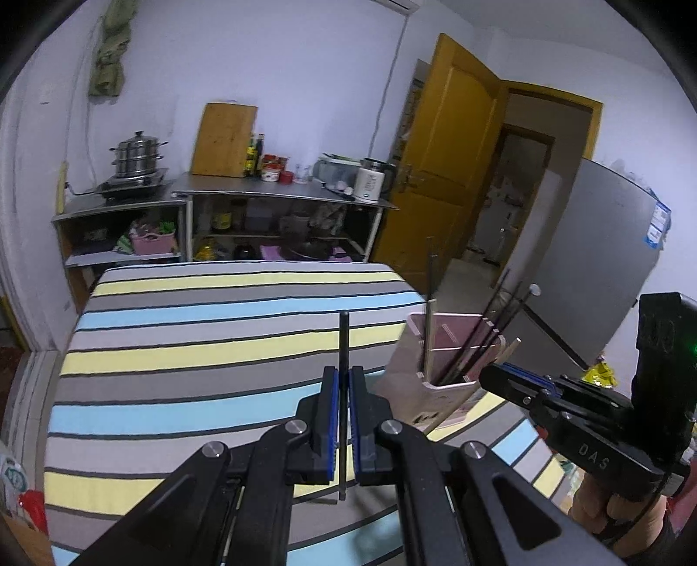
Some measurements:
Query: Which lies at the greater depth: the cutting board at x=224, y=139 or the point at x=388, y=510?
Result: The cutting board at x=224, y=139.
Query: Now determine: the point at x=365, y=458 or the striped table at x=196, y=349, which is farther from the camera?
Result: The striped table at x=196, y=349.
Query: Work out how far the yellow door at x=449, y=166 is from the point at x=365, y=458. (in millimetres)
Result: Around 1930 millimetres.
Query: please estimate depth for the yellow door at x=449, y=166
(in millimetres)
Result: Around 1643 millimetres.
